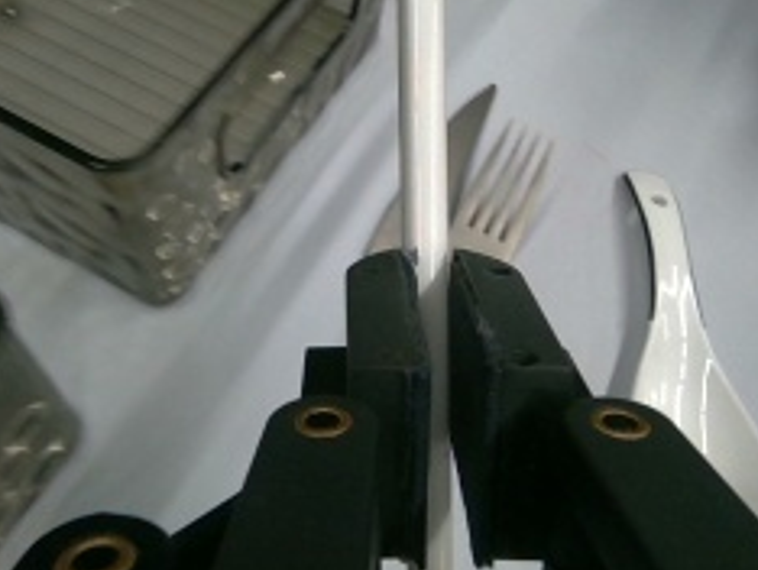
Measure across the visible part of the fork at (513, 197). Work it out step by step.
Real size ≈ 2.4 cm
Edge pixels: (476, 181), (536, 207)
Apparent size = √((536 - 476)² + (207 - 181)²) = 65 px
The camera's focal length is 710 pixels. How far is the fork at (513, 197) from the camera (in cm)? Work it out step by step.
Distance = focal length × real size / apparent size = 710 × 2.4 / 65 = 26.2 cm
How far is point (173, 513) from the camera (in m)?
0.197
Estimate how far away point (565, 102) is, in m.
0.283
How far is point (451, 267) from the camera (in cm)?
9.8
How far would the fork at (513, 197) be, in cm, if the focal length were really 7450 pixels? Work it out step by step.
Distance = focal length × real size / apparent size = 7450 × 2.4 / 65 = 275.1 cm
